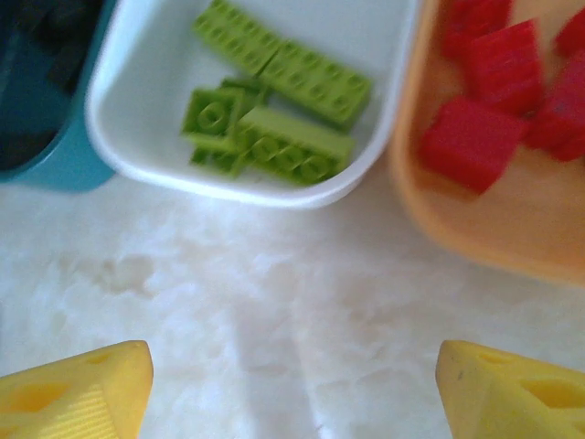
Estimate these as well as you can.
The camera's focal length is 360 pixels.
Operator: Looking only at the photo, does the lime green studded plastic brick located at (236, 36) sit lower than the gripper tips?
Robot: No.
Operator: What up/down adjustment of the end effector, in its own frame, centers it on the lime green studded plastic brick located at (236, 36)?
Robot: The up/down offset of the lime green studded plastic brick located at (236, 36) from the tool axis, in the tool frame, is 81 millimetres up.
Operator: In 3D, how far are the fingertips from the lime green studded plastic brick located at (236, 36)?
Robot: The distance from the fingertips to the lime green studded plastic brick located at (236, 36) is 214 millimetres.
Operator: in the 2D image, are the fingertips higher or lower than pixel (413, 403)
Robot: In the 2D image, the fingertips appear higher than pixel (413, 403).
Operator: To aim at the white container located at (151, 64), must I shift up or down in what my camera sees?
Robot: To point straight at the white container, the robot's hand shifts in its camera picture up.
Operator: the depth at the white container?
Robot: The white container sits 228 millimetres from the camera.
